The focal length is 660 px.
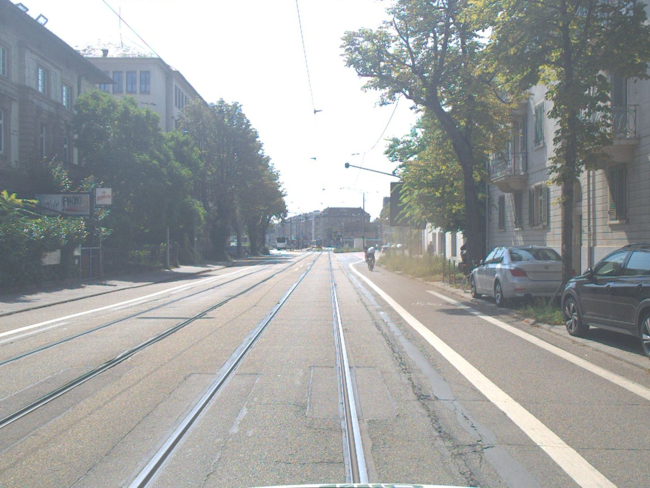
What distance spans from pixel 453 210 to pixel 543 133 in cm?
518

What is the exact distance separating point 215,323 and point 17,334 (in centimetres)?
352

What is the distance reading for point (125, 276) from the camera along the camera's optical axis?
109 ft

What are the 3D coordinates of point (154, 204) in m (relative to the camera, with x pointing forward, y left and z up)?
(36.29, 9.36, 2.06)

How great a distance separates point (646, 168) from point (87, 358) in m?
16.8

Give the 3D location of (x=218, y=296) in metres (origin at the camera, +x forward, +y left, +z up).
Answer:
(20.28, 3.27, -1.54)

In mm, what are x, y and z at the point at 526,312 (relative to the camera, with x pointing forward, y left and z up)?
(14170, -4375, -1425)

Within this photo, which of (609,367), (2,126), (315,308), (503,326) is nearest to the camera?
(609,367)

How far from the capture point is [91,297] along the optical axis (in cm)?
2265

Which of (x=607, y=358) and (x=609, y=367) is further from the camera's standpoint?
(x=607, y=358)

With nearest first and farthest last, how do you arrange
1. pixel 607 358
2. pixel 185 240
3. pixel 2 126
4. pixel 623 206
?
pixel 607 358, pixel 623 206, pixel 2 126, pixel 185 240

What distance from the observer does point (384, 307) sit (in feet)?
52.0

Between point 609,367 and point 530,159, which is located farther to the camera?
point 530,159

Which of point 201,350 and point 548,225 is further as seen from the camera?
point 548,225

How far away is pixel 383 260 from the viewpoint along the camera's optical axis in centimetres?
5105

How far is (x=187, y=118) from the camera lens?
66.7 meters

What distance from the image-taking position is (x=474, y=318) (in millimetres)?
13870

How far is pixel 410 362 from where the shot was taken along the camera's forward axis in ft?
28.3

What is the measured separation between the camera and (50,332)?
1198 centimetres

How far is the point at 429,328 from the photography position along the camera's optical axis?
40.0 ft

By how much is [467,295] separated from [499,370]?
11710 mm

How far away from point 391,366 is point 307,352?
1386 mm

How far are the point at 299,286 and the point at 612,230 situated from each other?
36.3 ft
